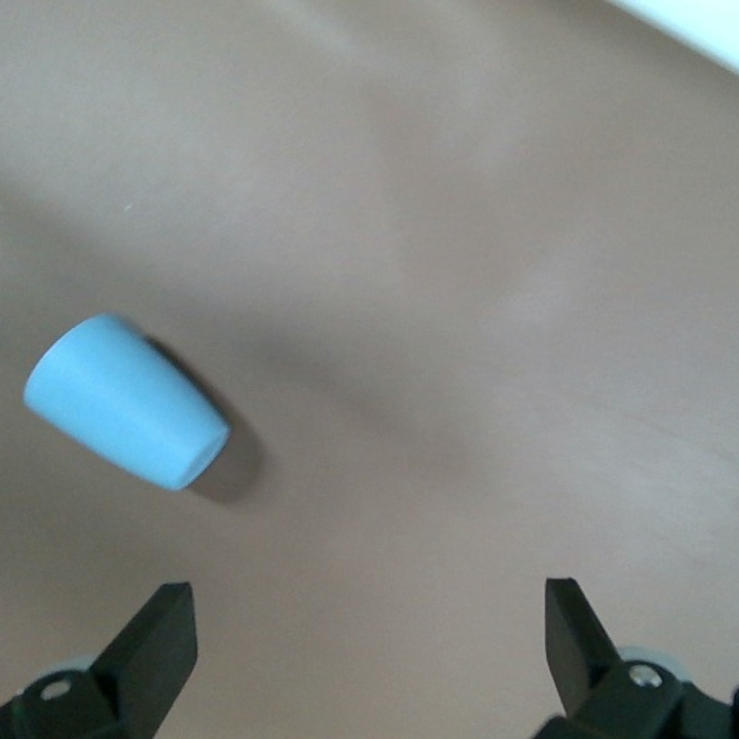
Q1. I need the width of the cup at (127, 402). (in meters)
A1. 0.075m

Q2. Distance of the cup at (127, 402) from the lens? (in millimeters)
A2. 364mm

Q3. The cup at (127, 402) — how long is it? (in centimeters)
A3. 11.8cm

